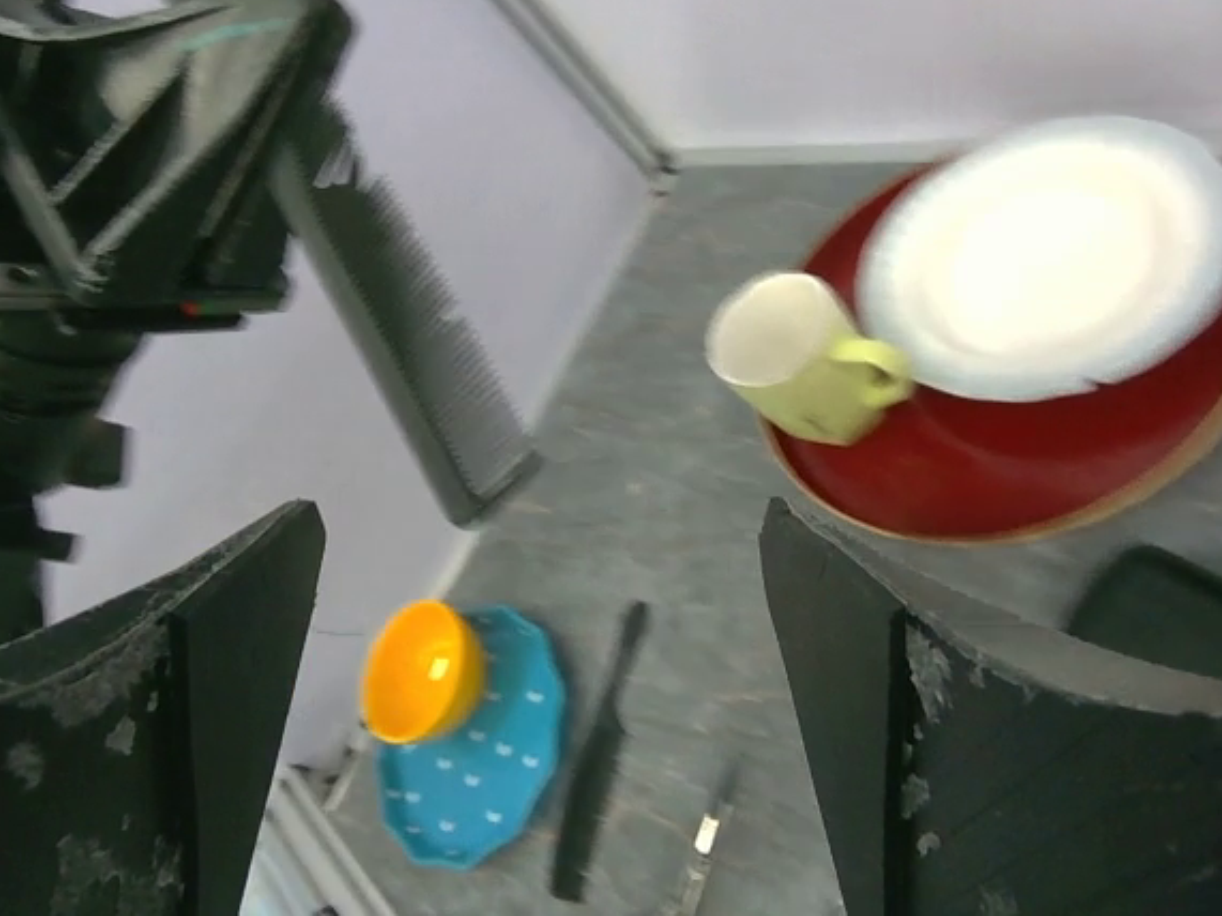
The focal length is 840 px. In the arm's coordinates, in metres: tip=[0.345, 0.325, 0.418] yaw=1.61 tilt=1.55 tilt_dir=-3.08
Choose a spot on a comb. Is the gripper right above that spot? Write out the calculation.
Comb: pixel (396, 347)
Spot straight below the gripper: (1066, 858)
Gap right in the picture ≈ -0.021 m
Gap up in the picture ≈ 0.039 m
Picture right, in the arm's axes = (cos(yaw), sin(yaw)) = (cos(1.61), sin(1.61)) = (-0.039, 0.999)
Picture up, in the arm's axes = (-sin(yaw), cos(yaw)) = (-0.999, -0.039)
Move = gap right × picture right + gap up × picture up = -0.021 × (-0.039, 0.999) + 0.039 × (-0.999, -0.039) = (-0.038, -0.023) m
Goal = tip + move = (0.345, 0.325) + (-0.038, -0.023) = (0.307, 0.302) m
Length of the move = √((-0.038)² + (-0.023)²) = 0.044 m
Lined up (within 0.02 m)? 0.044 ≥ 0.02, so no
